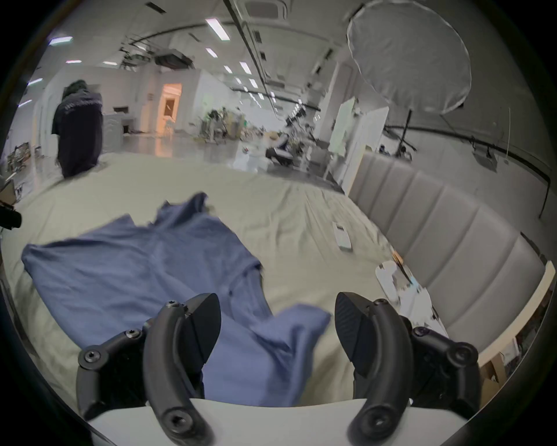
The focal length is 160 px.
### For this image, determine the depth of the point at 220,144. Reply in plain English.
The range from the camera to the point at 220,144 is 470.6 centimetres.

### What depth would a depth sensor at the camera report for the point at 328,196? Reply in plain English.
From the viewpoint of this photo, the point at 328,196 is 92.2 centimetres away.

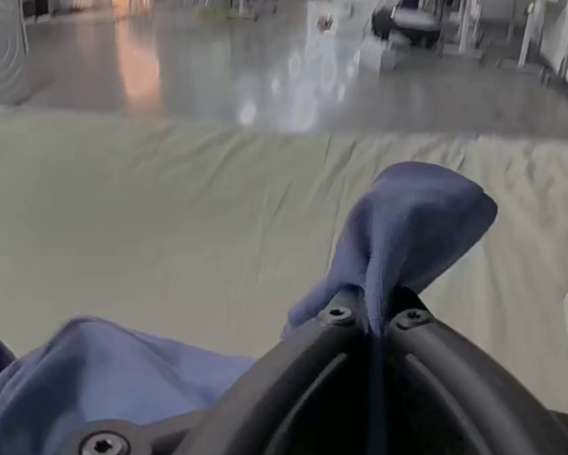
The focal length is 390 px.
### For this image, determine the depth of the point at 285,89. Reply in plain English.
The range from the camera to the point at 285,89 is 251.2 centimetres.

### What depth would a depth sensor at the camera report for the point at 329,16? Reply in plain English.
From the viewpoint of this photo, the point at 329,16 is 432.3 centimetres away.

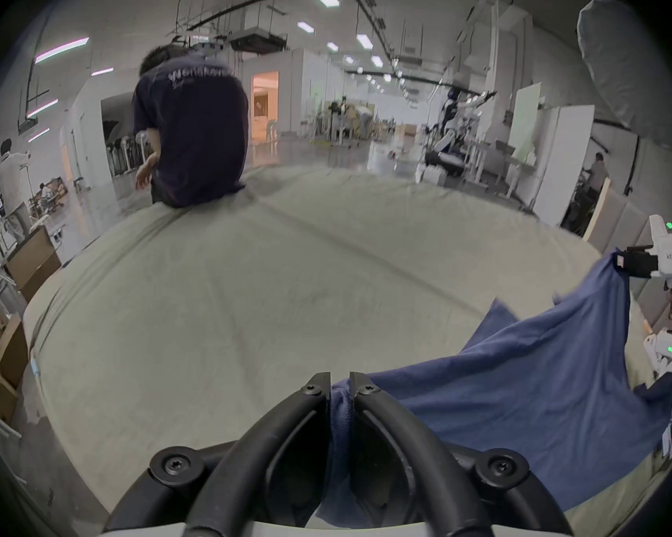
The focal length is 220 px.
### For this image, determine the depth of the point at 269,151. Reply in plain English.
The range from the camera to the point at 269,151 is 440.2 centimetres.

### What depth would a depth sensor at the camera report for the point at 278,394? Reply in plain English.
From the viewpoint of this photo, the point at 278,394 is 19.4 centimetres away.

